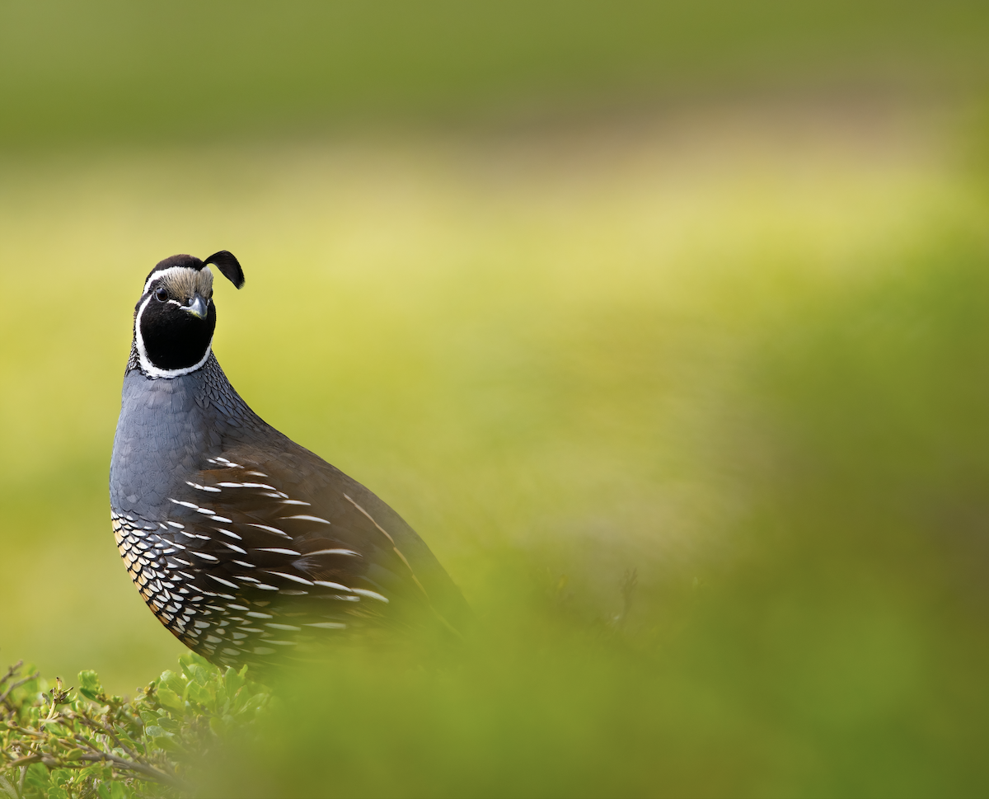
From the look of it, the california quail at pixel (246, 505) is 24.6 inches from the camera.
For the california quail at pixel (246, 505), the width is 3.5 inches.
